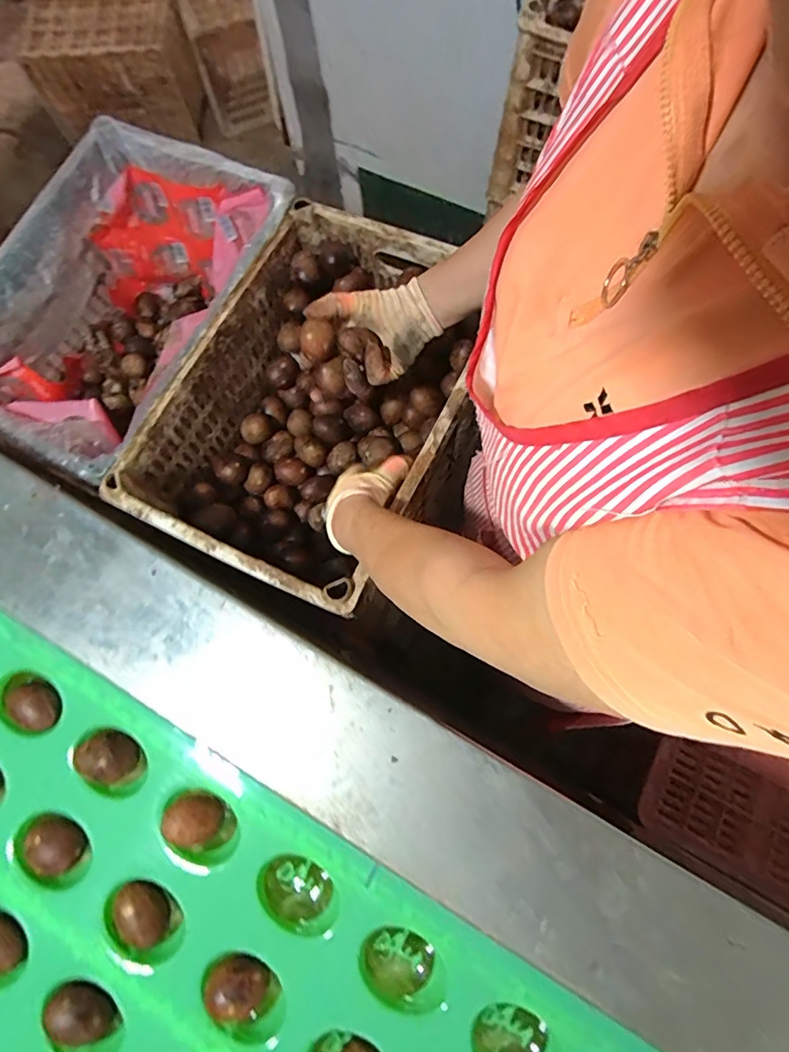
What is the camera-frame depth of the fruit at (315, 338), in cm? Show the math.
Opposite edges: (316, 318), (316, 363)
Physical size across the line of sight: about 4.6 cm
Apparent size = 363 - 318 = 45 px
Focal length: about 500 px
Depth = focal length * physical size / apparent size = 500 * 4.6 / 45 = 51.1 cm
